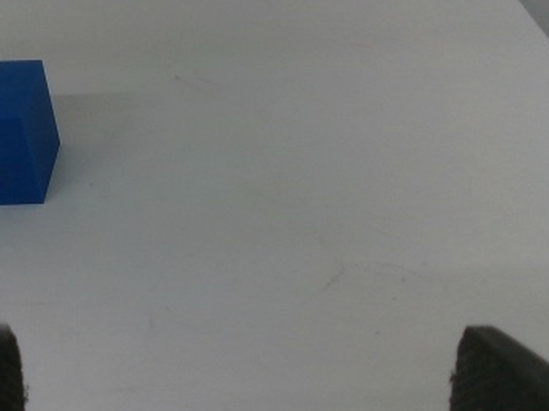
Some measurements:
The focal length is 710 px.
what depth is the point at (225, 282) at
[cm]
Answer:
Around 30.7 cm
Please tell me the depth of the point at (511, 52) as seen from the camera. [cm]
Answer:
Around 45.4 cm
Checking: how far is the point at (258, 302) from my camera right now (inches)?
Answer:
Around 11.8 in
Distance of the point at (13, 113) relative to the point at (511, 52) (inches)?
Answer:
Around 11.9 in
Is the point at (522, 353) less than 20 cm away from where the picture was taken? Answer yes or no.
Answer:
Yes
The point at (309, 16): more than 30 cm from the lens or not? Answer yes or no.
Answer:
Yes
